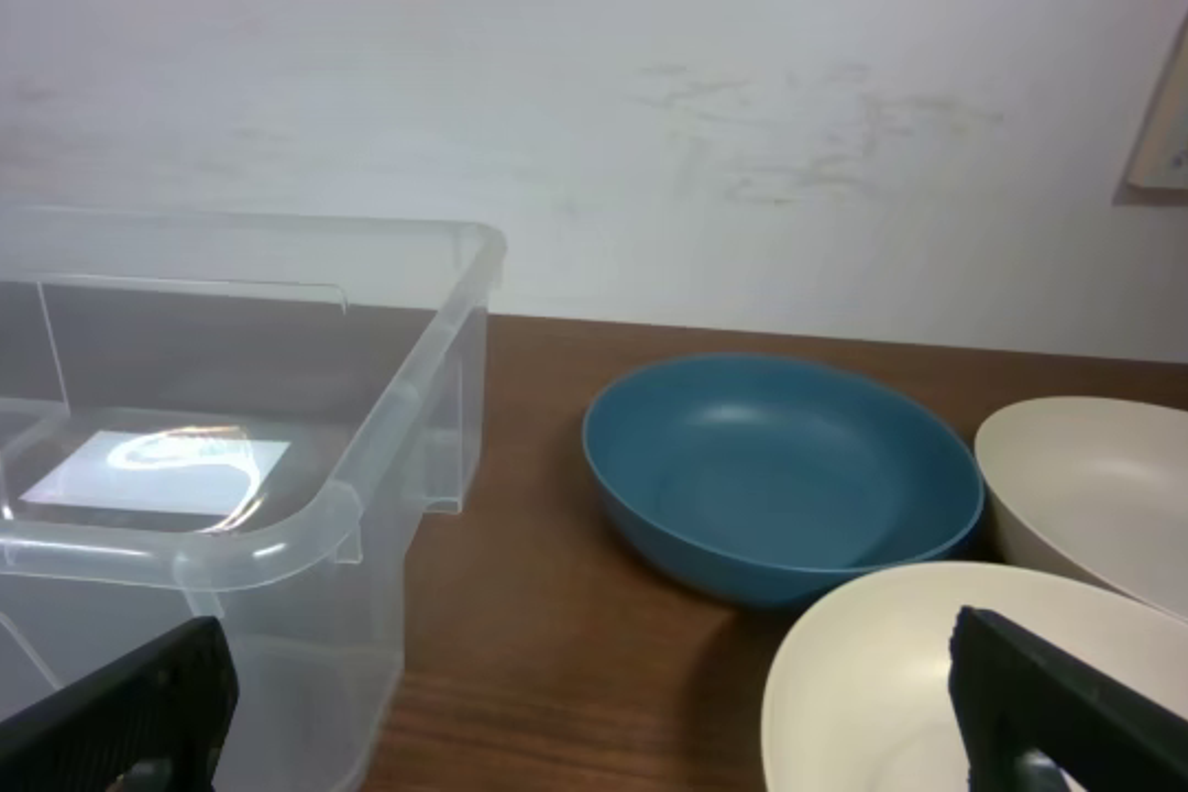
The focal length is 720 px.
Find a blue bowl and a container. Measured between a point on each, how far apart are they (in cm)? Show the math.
Blue bowl: pixel (788, 482), depth: about 41.6 cm
Container: pixel (181, 383), depth: about 45.5 cm
Gap in the image plane: about 38.1 cm
Depth gap = 45.5 - 41.6 = 3.9 cm
Straight-line distance = sqrt(gap in the image plane^2 + depth gap^2) = sqrt(38.1^2 + 3.9^2) = 38.3 cm
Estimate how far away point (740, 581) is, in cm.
30.8
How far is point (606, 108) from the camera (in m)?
0.544
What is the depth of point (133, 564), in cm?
16.8
